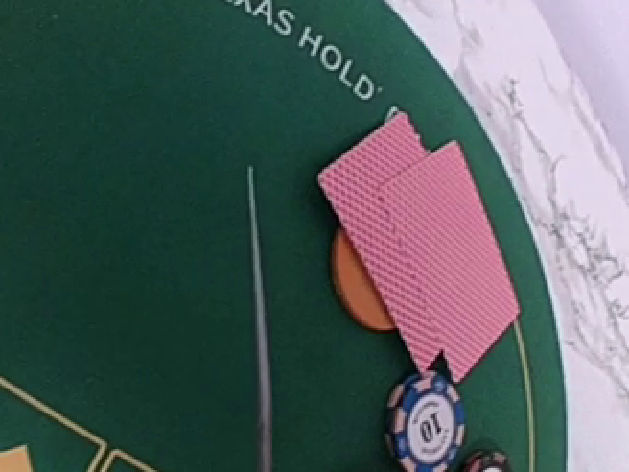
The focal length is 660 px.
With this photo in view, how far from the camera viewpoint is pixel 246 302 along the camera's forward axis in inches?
8.46

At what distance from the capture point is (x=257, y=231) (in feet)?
0.728

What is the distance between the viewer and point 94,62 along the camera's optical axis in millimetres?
194

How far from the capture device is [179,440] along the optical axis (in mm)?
192

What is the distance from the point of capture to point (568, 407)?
333 millimetres

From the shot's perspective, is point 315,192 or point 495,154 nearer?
point 315,192

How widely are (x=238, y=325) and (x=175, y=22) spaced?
0.342ft

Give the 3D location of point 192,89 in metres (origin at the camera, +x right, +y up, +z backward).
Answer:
(-0.040, 0.049, -0.214)

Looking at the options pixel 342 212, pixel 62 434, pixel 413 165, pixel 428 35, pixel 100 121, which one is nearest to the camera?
pixel 62 434

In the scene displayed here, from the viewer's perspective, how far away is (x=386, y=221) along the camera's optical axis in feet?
0.829

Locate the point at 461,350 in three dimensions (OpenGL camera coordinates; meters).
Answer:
(0.062, -0.047, -0.273)

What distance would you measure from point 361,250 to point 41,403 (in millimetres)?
125

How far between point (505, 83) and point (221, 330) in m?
0.213

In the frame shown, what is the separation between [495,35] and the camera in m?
0.337

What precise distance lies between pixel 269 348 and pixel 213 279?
0.031 m

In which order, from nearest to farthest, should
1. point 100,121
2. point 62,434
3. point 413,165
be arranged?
point 62,434, point 100,121, point 413,165

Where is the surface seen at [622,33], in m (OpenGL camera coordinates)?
(0.193, 0.128, -0.372)

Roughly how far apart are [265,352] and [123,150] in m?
0.080

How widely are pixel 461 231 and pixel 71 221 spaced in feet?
0.555

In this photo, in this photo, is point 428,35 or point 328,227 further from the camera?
point 428,35

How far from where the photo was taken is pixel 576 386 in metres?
0.340

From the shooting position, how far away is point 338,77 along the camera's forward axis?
0.840 ft
